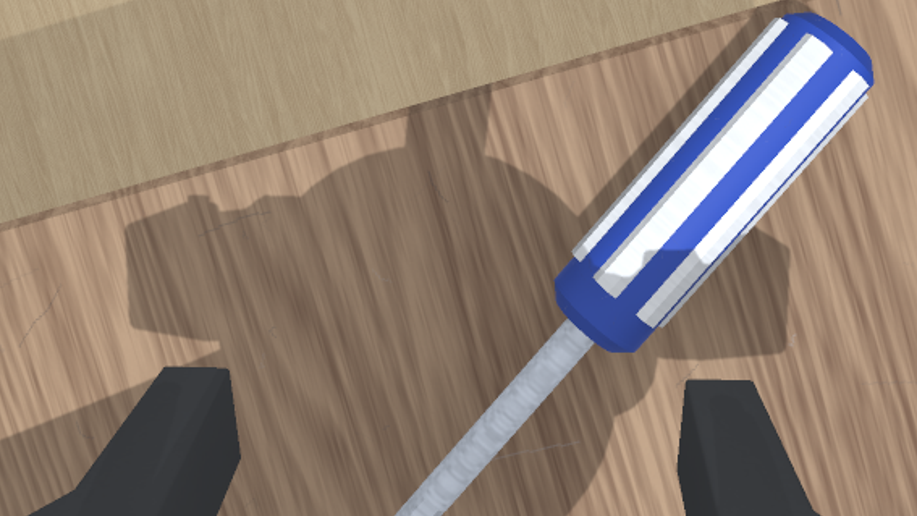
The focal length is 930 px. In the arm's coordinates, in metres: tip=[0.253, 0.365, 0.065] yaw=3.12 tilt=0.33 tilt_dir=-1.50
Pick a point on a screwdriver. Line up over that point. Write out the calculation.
Screwdriver: pixel (676, 222)
Spot straight below the gripper: (490, 308)
Offset right in the picture ~ 0.037 m
Offset up in the picture ~ 0.024 m
Picture right, in the arm's axes = (cos(yaw), sin(yaw)) = (cos(3.12), sin(3.12)) = (-1.000, 0.022)
Picture up, in the arm's axes = (-sin(yaw), cos(yaw)) = (-0.022, -1.000)
Move = offset right * picture right + offset up * picture up = 0.037 * (-1.000, 0.022) + 0.024 * (-0.022, -1.000) = (-0.038, -0.023) m
Target = tip + move = (0.253, 0.365) + (-0.038, -0.023) = (0.215, 0.342) m
Distance to move = sqrt((-0.038)**2 + (-0.023)**2) = 0.044 m
Lined up to begin with (within 0.02 m)? 0.044 >= 0.02, so no
